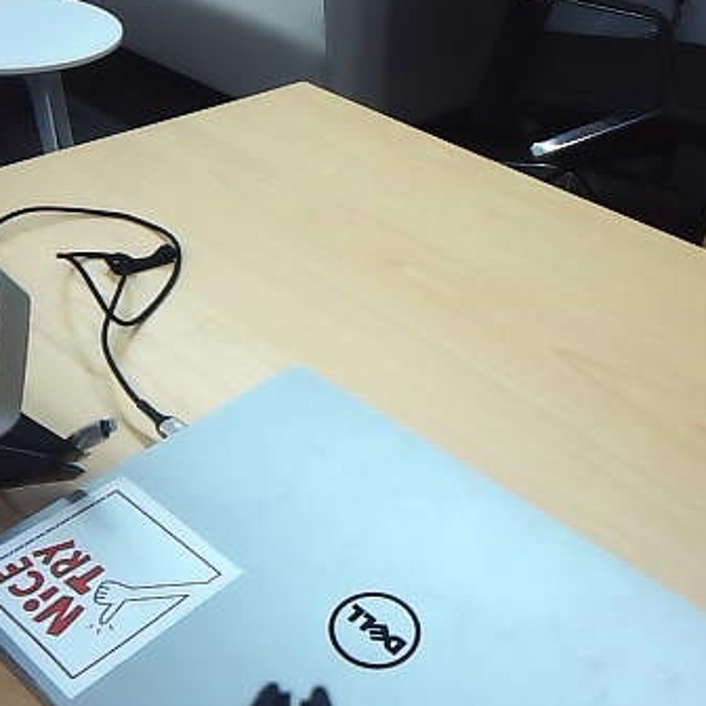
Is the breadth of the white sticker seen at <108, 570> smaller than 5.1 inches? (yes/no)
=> Yes.
